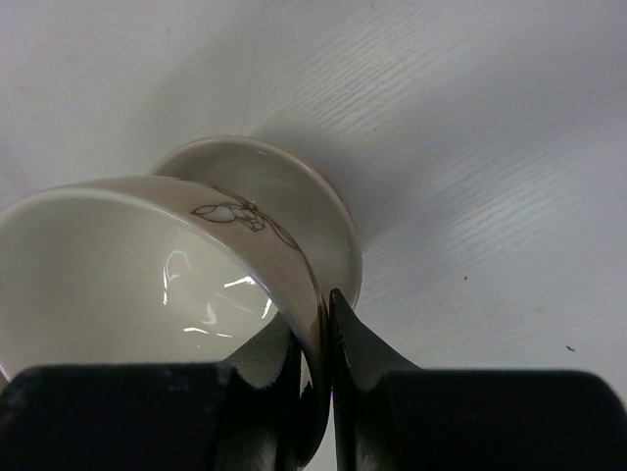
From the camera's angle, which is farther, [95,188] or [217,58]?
[217,58]

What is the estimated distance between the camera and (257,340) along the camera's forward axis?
0.306 ft

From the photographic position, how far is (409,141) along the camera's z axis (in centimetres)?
20.2

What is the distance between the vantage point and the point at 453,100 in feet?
0.628

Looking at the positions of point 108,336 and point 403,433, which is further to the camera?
point 108,336

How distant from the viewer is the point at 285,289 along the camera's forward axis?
0.328ft

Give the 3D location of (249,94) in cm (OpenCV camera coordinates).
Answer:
(-4.0, -8.1, 21.2)

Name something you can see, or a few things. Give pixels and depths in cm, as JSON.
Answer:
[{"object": "white bowl", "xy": [147, 265], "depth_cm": 15.7}]

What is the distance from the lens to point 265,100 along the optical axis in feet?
0.693

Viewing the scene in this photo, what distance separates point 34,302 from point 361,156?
0.522ft

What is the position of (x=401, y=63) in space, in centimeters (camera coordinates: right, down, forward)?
(4.0, -8.9, 19.1)

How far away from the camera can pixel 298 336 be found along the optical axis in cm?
9.7

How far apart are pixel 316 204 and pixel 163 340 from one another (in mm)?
105

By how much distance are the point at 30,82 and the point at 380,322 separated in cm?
26.4

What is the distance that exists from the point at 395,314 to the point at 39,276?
0.180m

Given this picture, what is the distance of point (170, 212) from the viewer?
0.091 meters

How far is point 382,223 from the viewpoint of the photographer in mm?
220
